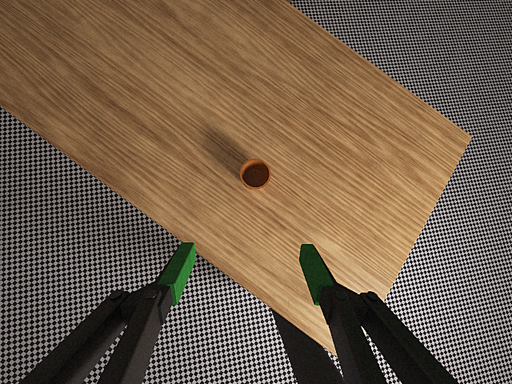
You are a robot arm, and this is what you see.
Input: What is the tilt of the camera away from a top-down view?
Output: 10°
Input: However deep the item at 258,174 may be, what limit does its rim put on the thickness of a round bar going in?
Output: 1.8 inches
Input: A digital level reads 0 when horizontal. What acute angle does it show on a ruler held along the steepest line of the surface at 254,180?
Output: 0°
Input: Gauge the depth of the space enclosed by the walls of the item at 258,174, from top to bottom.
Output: 1.5 inches
